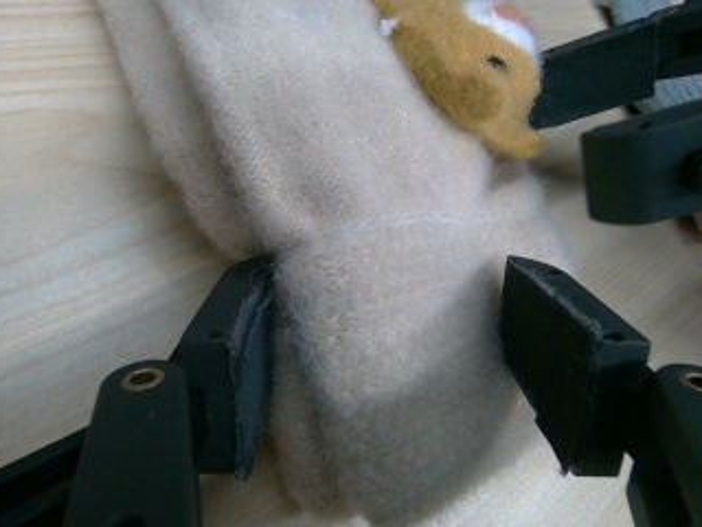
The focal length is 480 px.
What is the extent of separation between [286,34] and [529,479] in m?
0.12

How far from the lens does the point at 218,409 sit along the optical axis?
68 millimetres

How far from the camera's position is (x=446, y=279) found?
0.287 feet

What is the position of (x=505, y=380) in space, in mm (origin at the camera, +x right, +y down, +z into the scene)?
(30, 23, 93)

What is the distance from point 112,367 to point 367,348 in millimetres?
54

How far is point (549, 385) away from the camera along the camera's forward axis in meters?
0.08

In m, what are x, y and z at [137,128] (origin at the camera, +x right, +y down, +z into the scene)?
(-0.054, -0.034, 0.119)

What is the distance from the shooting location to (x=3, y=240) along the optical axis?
0.317ft

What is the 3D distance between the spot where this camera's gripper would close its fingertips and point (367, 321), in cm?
3.4

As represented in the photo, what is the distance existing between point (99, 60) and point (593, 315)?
128 mm

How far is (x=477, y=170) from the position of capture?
98mm

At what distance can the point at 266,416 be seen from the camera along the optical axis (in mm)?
84

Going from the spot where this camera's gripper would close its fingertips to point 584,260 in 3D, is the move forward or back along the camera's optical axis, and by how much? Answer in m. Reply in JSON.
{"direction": "forward", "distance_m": 0.058}

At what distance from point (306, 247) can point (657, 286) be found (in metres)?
0.16

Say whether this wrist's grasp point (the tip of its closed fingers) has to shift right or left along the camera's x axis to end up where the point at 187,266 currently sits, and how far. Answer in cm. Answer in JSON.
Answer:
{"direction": "left", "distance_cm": 4.7}

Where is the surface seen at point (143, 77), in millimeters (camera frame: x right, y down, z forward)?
(-44, -39, 100)

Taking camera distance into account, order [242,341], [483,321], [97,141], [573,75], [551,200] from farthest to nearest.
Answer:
[551,200]
[573,75]
[97,141]
[483,321]
[242,341]

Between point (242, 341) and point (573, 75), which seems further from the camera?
point (573, 75)

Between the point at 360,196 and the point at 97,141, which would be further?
the point at 97,141

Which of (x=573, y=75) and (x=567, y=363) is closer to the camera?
(x=567, y=363)

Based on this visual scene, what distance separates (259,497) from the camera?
91 millimetres

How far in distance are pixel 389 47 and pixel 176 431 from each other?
0.258 feet

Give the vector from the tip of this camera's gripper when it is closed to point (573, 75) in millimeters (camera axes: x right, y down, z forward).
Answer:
(62, -67, 38)

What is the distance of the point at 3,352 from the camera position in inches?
3.52

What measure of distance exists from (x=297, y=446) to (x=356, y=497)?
0.01 meters

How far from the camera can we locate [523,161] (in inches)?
4.39

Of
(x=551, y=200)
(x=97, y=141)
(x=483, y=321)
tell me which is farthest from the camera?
(x=551, y=200)
